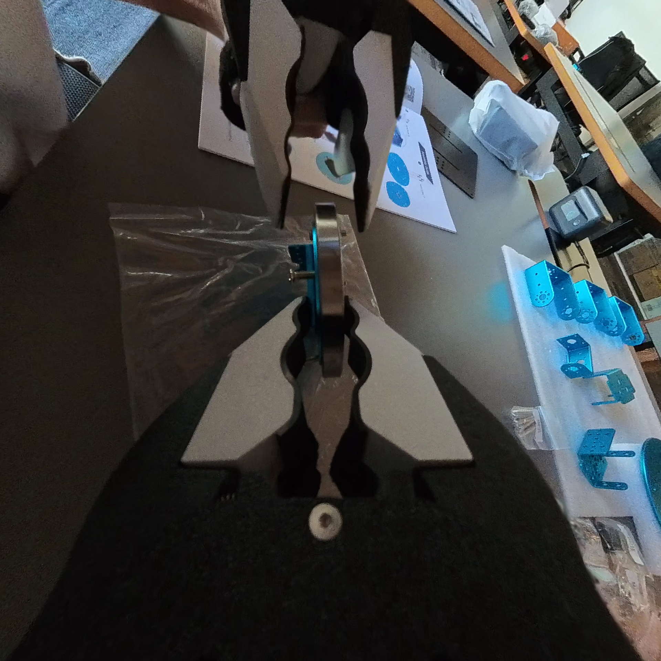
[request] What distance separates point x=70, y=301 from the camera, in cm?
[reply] about 14.2 centimetres
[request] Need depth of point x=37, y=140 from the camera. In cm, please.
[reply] about 16.2 centimetres
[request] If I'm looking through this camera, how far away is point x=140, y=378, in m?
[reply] about 0.143 metres
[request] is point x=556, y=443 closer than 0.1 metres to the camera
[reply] no
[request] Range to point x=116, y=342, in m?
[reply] about 0.144 metres
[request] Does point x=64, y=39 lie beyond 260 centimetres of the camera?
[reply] no
